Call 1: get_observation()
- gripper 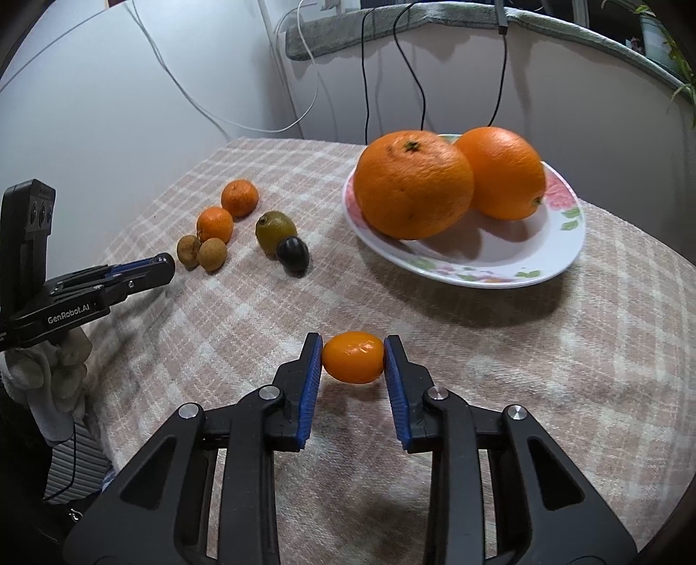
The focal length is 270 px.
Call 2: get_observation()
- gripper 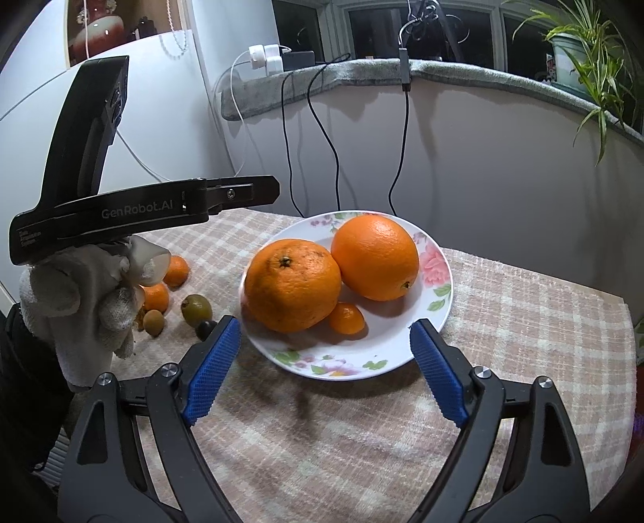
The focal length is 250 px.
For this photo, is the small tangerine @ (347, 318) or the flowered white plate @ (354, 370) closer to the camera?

The flowered white plate.

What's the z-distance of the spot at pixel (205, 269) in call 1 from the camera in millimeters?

Around 202 millimetres.

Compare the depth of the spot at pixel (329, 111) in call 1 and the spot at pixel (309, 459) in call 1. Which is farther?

The spot at pixel (329, 111) in call 1.

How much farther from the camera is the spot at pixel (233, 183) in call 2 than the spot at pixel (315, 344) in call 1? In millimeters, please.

21 millimetres.

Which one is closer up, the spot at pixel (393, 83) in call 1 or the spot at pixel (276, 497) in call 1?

The spot at pixel (276, 497) in call 1.

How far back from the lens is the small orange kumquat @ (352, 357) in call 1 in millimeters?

Around 106 millimetres.

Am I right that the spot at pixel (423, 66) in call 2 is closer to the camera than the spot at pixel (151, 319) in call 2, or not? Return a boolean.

False

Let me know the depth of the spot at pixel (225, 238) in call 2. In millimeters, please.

Around 319 millimetres.

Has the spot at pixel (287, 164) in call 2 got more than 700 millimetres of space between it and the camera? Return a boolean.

False

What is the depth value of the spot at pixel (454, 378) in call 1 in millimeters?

Around 121 millimetres.

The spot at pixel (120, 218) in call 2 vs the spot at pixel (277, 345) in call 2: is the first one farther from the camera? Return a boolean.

False

